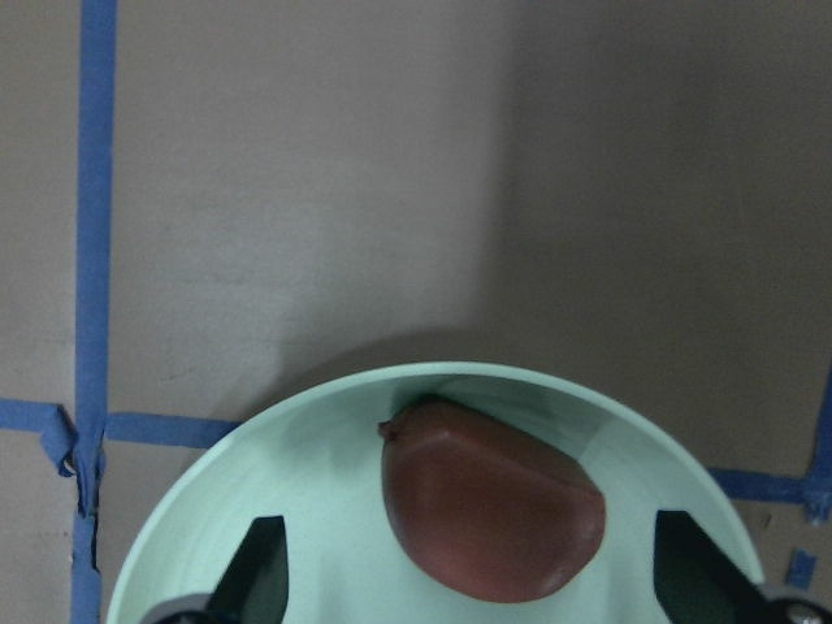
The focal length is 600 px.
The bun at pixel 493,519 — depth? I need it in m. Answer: 0.153 metres.
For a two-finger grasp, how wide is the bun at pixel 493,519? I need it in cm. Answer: 6.1 centimetres.
